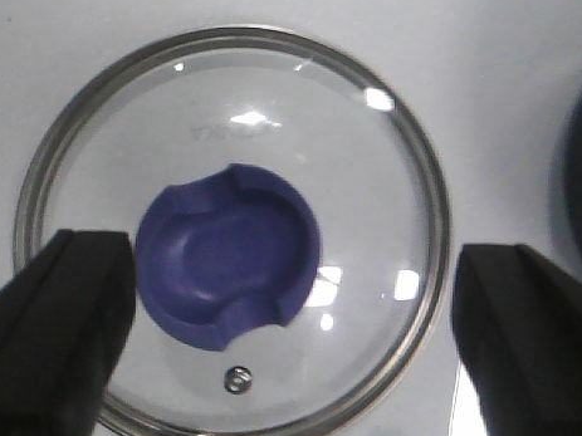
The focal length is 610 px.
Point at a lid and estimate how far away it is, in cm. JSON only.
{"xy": [233, 219], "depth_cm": 20.4}
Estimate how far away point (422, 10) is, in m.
0.256
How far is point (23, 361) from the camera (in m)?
0.075
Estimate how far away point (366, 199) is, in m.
0.253
